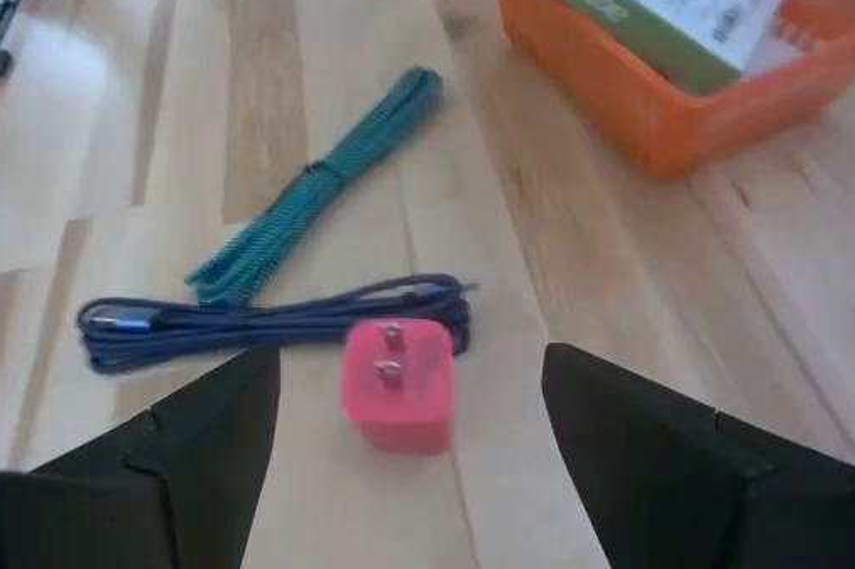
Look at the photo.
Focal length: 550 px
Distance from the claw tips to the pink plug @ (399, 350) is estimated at 2.5in.
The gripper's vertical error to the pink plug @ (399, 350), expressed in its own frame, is 1.1in down.
